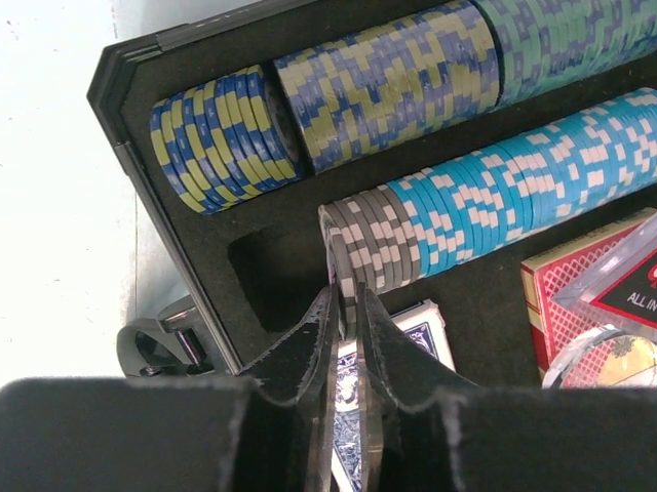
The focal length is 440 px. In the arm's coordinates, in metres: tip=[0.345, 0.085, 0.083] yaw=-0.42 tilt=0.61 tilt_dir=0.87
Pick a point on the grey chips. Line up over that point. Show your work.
Grey chips: pixel (375, 240)
Spot straight below the gripper: (329, 258)
Offset right in the image ≈ 0.011 m
Offset up in the image ≈ 0.018 m
Image right, in the arm's axes = (cos(yaw), sin(yaw)) = (cos(-0.42), sin(-0.42)) = (0.913, -0.408)
Image up, in the arm's axes = (-sin(yaw), cos(yaw)) = (0.408, 0.913)
Move = offset right × image right + offset up × image up = 0.011 × (0.913, -0.408) + 0.018 × (0.408, 0.913) = (0.017, 0.012) m
Target = tip + move = (0.345, 0.085) + (0.017, 0.012) = (0.362, 0.097) m
Length of the move = √(0.017² + 0.012²) = 0.021 m
Lined up to begin with (within 0.02 m)? 0.021 ≥ 0.02, so no
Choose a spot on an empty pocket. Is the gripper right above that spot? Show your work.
Empty pocket: pixel (267, 277)
Spot straight below the gripper: (329, 258)
Offset right in the image ≈ -0.026 m
Offset up in the image ≈ -0.003 m
Image right, in the arm's axes = (cos(yaw), sin(yaw)) = (cos(-0.42), sin(-0.42)) = (0.913, -0.408)
Image up, in the arm's axes = (-sin(yaw), cos(yaw)) = (0.408, 0.913)
Move = offset right × image right + offset up × image up = -0.026 × (0.913, -0.408) + (-0.003) × (0.408, 0.913) = (-0.025, 0.008) m
Target = tip + move = (0.345, 0.085) + (-0.025, 0.008) = (0.320, 0.093) m
Length of the move = √((-0.025)² + 0.008²) = 0.026 m
Lined up (within 0.02 m)? 0.026 ≥ 0.02, so no
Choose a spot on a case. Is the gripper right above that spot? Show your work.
Case: pixel (158, 196)
Spot straight below the gripper: (329, 258)
Offset right in the image ≈ -0.059 m
Offset up in the image ≈ 0.033 m
Image right, in the arm's axes = (cos(yaw), sin(yaw)) = (cos(-0.42), sin(-0.42)) = (0.913, -0.408)
Image up, in the arm's axes = (-sin(yaw), cos(yaw)) = (0.408, 0.913)
Move = offset right × image right + offset up × image up = -0.059 × (0.913, -0.408) + 0.033 × (0.408, 0.913) = (-0.040, 0.054) m
Target = tip + move = (0.345, 0.085) + (-0.040, 0.054) = (0.305, 0.139) m
Length of the move = √((-0.040)² + 0.054²) = 0.067 m
Lined up (within 0.02 m)? 0.067 ≥ 0.02, so no
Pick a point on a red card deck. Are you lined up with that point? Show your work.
Red card deck: pixel (553, 297)
Spot straight below the gripper: (329, 258)
Offset right in the image ≈ 0.090 m
Offset up in the image ≈ -0.013 m
Image right, in the arm's axes = (cos(yaw), sin(yaw)) = (cos(-0.42), sin(-0.42)) = (0.913, -0.408)
Image up, in the arm's axes = (-sin(yaw), cos(yaw)) = (0.408, 0.913)
Move = offset right × image right + offset up × image up = 0.090 × (0.913, -0.408) + (-0.013) × (0.408, 0.913) = (0.077, -0.049) m
Target = tip + move = (0.345, 0.085) + (0.077, -0.049) = (0.422, 0.036) m
Length of the move = √(0.077² + (-0.049)²) = 0.091 m
Lined up (within 0.02 m)? 0.091 ≥ 0.02, so no
